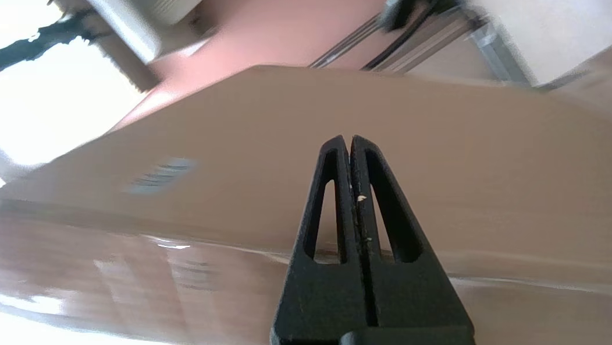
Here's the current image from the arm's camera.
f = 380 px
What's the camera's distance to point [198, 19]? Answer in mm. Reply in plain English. Point [198, 19] has a depth from the camera of 1285 millimeters.
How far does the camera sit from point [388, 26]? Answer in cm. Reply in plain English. Point [388, 26] is at a depth of 120.9 centimeters.
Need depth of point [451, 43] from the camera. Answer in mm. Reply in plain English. The camera is separated from point [451, 43] by 1102 millimeters.
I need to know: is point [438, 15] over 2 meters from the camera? Nope
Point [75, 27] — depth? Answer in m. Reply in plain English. Point [75, 27] sits 1.231 meters from the camera.
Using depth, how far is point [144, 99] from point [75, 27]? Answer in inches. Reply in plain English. The segment joining point [144, 99] and point [75, 27] has a length of 12.1 inches.
